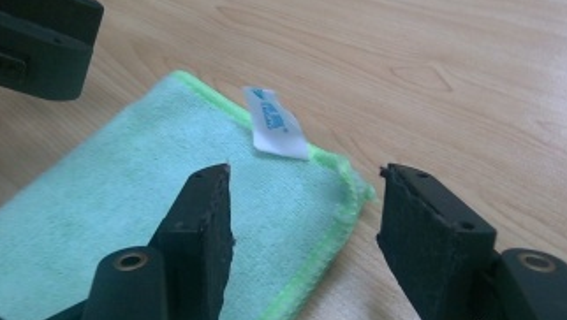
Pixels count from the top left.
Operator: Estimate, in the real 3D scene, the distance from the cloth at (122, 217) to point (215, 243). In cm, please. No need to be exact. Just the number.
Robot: 9
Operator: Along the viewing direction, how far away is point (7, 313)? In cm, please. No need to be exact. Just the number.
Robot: 12
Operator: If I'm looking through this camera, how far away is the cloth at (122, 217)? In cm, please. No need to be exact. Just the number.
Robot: 15
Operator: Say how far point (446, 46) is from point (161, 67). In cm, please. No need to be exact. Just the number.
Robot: 16
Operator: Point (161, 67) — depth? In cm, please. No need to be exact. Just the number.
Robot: 22
